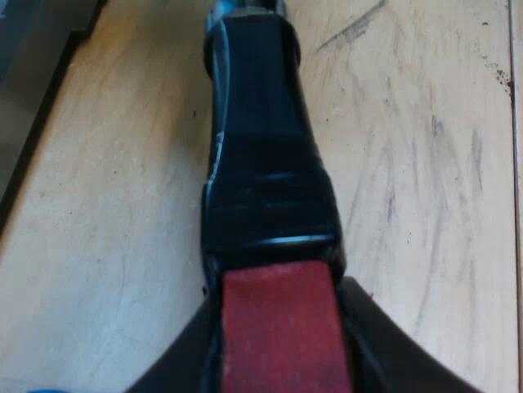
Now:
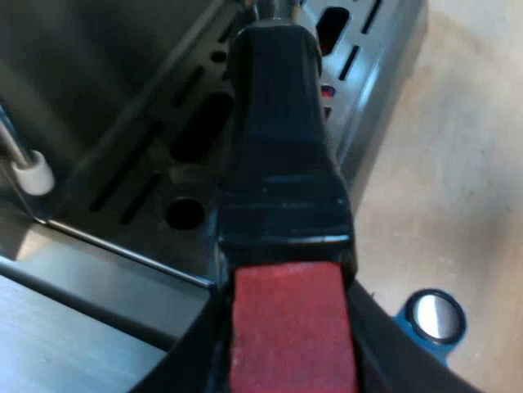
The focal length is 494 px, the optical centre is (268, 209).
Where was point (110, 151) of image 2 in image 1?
out of view
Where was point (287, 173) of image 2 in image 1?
moved
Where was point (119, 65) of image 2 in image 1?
out of view
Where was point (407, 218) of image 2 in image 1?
[86, 236]
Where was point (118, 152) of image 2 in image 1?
out of view
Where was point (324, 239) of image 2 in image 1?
moved
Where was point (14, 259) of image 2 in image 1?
out of view
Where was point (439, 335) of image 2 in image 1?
out of view
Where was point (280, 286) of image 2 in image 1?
moved
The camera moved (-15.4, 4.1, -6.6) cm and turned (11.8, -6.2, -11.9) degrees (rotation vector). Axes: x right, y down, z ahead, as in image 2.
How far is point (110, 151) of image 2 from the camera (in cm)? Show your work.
Same point in image 1: out of view, so can't triangulate
Depth ≈ 25.0 cm
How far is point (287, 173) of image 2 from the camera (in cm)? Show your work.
Same point in image 1: it moved, so can't triangulate
Depth ≈ 9.9 cm
